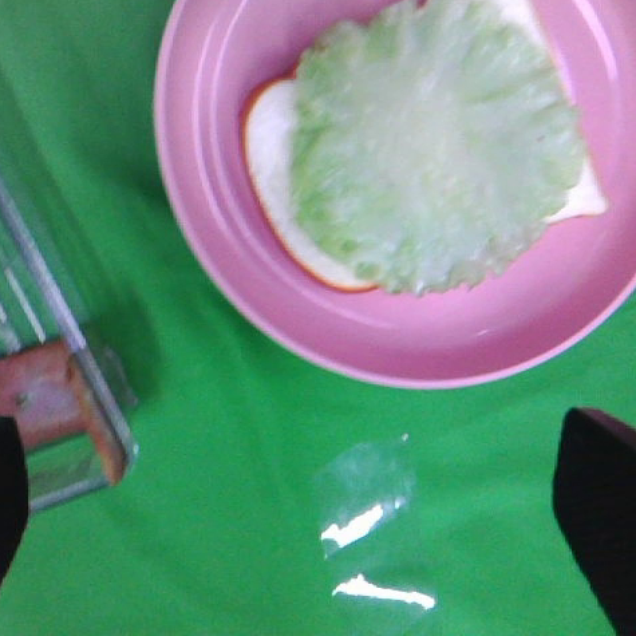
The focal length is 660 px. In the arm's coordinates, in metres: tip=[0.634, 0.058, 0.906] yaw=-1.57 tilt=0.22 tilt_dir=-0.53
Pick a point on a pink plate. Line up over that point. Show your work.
Pink plate: at (621, 50)
Where the gripper would land: (244, 306)
Offset right in the picture ≈ 0.151 m
Offset up in the picture ≈ 0.102 m
Picture right, in the arm's axes = (cos(yaw), sin(yaw)) = (cos(-1.57), sin(-1.57)) = (0.001, -1.000)
Picture up, in the arm's axes = (-sin(yaw), cos(yaw)) = (1.000, 0.001)
Move = offset right * picture right + offset up * picture up = 0.151 * (0.001, -1.000) + 0.102 * (1.000, 0.001) = (0.102, -0.151) m
New position = tip + move = (0.634, 0.058) + (0.102, -0.151) = (0.736, -0.093) m
Distance to move = sqrt(0.102^2 + (-0.151)^2) = 0.182 m
Lined up to begin with (within 0.02 m)? 0.182 >= 0.02, so no
